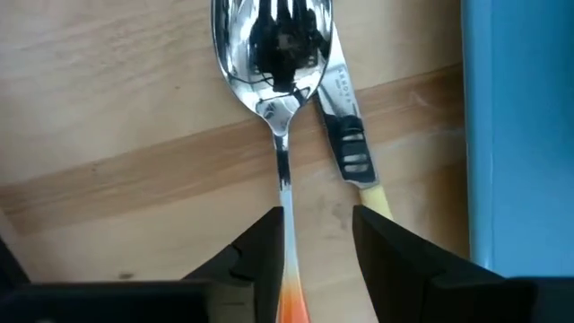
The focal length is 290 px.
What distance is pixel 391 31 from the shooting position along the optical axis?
12.0 cm

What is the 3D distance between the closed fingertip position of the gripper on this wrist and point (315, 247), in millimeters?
44

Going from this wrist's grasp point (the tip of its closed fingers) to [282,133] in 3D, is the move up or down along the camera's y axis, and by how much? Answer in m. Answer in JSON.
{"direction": "up", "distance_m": 0.032}

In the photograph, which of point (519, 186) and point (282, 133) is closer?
point (282, 133)

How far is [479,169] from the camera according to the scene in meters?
0.13

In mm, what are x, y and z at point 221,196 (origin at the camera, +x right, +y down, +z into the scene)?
(-30, 14, 131)

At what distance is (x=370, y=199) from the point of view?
0.449ft

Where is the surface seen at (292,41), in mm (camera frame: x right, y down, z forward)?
(1, -45, 106)

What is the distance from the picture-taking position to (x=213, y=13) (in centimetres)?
10.1

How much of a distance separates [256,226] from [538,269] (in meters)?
0.18

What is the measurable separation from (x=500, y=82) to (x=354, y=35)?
0.230 ft

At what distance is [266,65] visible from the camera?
0.11 m

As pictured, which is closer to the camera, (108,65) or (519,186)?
(108,65)

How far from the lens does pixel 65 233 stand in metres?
0.12

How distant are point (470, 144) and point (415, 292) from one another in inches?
3.54

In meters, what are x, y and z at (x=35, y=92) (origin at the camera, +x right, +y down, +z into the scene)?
(-0.095, -0.027, 0.107)

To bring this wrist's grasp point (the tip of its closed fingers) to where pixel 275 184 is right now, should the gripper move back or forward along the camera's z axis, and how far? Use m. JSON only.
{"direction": "forward", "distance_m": 0.023}

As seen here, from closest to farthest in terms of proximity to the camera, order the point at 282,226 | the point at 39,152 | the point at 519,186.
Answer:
1. the point at 282,226
2. the point at 39,152
3. the point at 519,186

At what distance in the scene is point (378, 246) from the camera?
0.08 metres

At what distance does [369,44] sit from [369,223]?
0.08 metres

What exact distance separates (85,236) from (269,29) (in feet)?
0.38

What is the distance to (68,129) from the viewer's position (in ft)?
0.37

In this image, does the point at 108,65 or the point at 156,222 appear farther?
the point at 156,222

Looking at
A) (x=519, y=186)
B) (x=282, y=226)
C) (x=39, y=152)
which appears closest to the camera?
(x=282, y=226)

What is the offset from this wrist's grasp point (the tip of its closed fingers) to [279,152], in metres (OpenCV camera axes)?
(-0.014, -0.024, 0.013)

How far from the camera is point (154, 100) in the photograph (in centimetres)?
11.5
